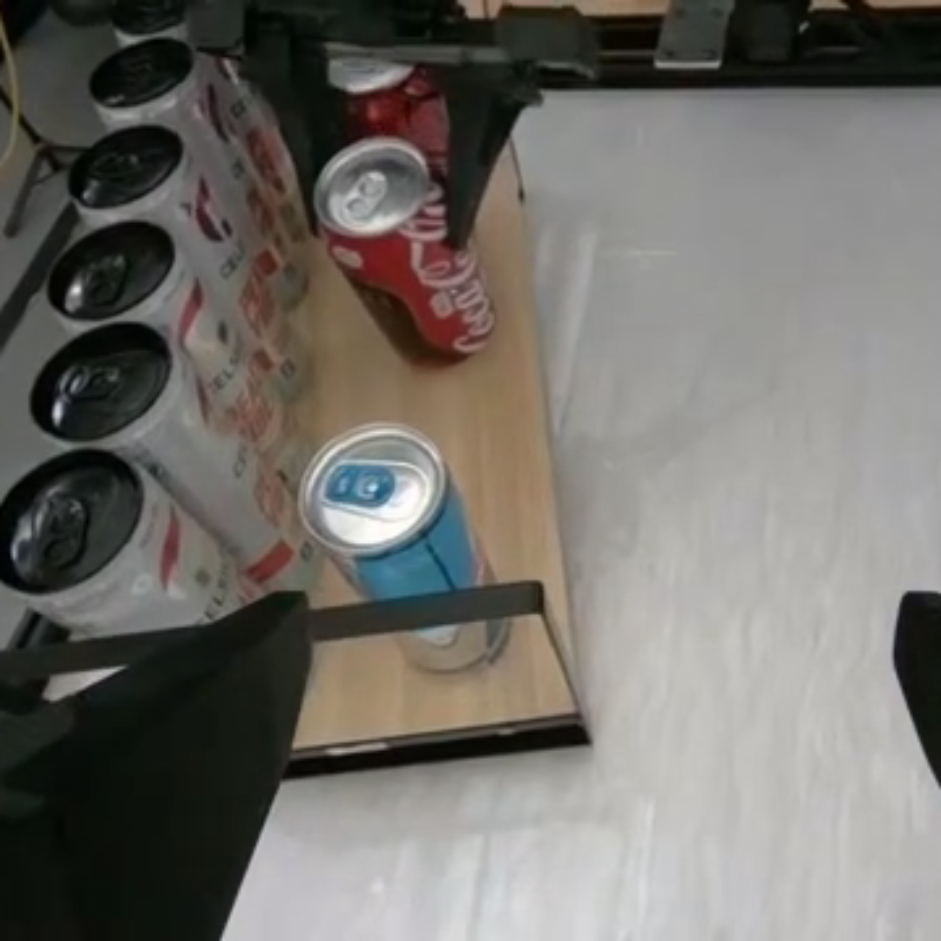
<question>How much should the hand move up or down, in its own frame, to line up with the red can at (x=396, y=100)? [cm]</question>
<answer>Shift 8.8 centimetres up.</answer>
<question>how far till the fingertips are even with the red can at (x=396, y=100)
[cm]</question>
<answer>The red can at (x=396, y=100): 34.1 centimetres.</answer>
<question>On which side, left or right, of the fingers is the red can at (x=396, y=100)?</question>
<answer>Confirmed: left.</answer>
